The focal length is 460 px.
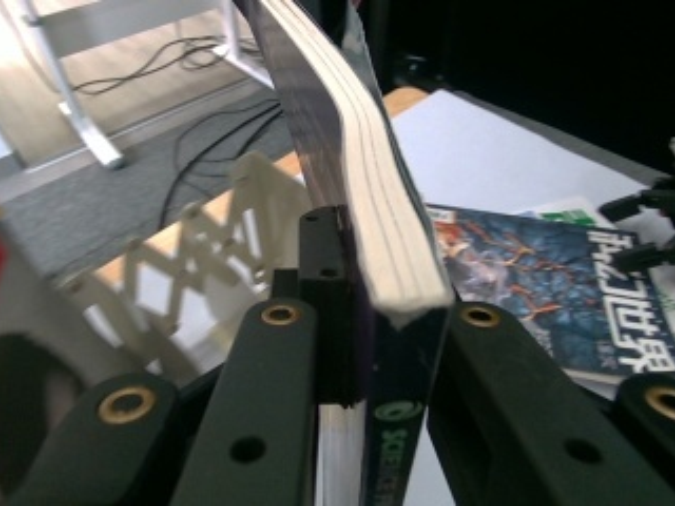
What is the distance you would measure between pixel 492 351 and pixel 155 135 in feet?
6.236

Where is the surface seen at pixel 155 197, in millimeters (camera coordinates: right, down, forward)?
(-618, -189, 1528)

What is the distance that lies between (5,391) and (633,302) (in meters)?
0.493

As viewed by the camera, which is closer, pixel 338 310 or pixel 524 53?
pixel 338 310

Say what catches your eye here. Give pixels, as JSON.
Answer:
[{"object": "magazine", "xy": [374, 190]}]

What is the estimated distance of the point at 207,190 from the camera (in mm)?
1559

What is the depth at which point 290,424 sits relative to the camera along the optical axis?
0.053 metres

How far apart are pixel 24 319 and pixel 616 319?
46.4 centimetres

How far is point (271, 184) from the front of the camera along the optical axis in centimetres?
35.6

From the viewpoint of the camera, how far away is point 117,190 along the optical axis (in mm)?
1542

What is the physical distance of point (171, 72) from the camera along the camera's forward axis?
2076 millimetres

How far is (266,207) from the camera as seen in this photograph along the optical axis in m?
0.388

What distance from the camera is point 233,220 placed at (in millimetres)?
381

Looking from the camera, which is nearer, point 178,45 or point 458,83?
point 458,83

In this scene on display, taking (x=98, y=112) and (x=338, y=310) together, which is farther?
(x=98, y=112)

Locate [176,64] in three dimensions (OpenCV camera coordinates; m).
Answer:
(-0.762, -0.890, 2.124)

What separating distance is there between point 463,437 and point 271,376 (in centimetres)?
3.3

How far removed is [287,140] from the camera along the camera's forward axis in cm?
175.0
